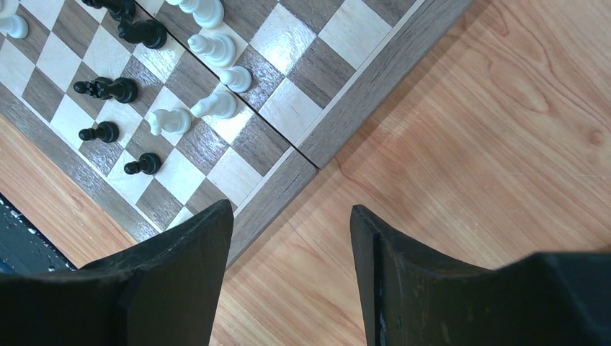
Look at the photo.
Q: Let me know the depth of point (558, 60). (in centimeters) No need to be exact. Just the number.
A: 18
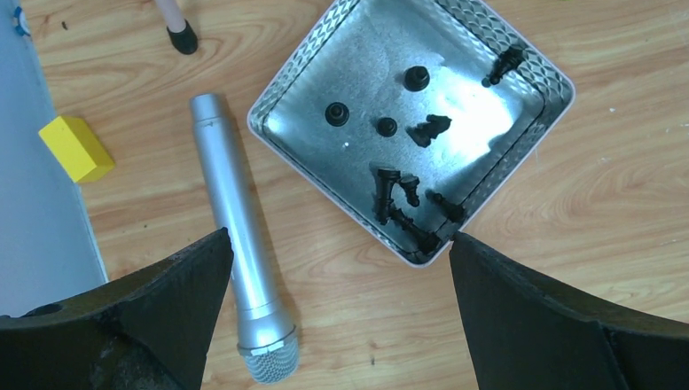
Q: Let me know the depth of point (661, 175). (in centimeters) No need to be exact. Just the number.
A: 31
